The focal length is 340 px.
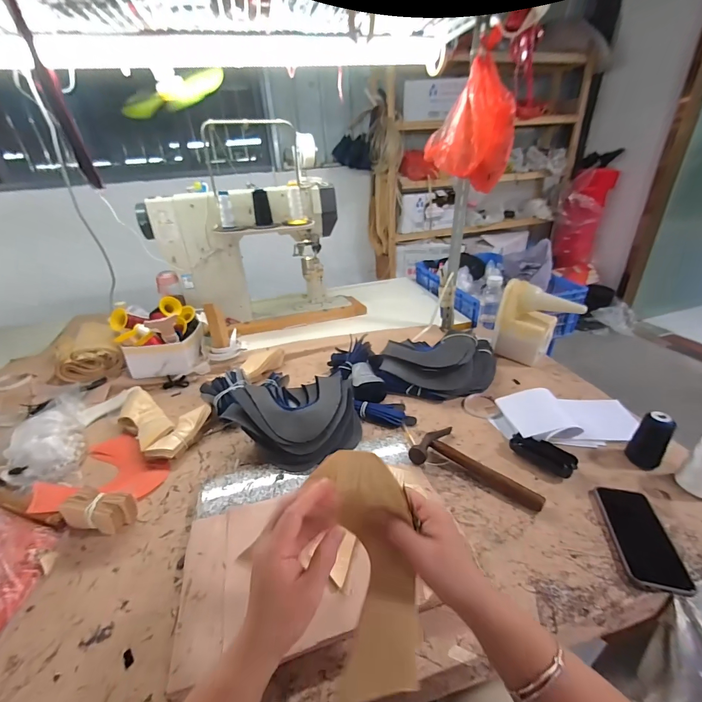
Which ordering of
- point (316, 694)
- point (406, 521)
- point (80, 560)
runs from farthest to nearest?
1. point (80, 560)
2. point (316, 694)
3. point (406, 521)

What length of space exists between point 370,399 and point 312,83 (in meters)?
2.210

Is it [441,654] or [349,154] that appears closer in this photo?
[441,654]

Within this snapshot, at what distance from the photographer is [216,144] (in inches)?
82.94

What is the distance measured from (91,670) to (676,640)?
0.754 metres

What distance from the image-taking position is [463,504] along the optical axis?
0.568m

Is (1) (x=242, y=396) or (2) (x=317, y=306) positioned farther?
(2) (x=317, y=306)

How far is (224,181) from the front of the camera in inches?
41.41

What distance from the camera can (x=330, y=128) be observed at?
88.71 inches

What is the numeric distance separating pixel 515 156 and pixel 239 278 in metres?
2.186

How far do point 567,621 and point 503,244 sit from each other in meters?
2.566

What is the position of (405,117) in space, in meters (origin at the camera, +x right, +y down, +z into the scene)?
(0.350, -1.498, 2.165)

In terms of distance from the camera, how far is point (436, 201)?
223.3cm

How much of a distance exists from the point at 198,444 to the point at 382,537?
20.69 inches

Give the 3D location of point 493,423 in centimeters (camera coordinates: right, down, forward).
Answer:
(30.6, 15.6, 72.7)

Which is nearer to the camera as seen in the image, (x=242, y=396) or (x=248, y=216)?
(x=242, y=396)

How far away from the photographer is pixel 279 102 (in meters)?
2.050

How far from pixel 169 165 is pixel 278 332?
181.2 centimetres

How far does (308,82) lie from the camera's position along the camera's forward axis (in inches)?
81.76

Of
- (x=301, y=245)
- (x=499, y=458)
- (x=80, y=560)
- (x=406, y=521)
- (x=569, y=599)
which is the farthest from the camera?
(x=301, y=245)

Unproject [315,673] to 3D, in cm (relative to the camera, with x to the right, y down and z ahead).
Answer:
(-4.1, 37.4, 39.1)

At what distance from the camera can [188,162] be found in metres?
2.216

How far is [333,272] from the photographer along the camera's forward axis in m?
2.751
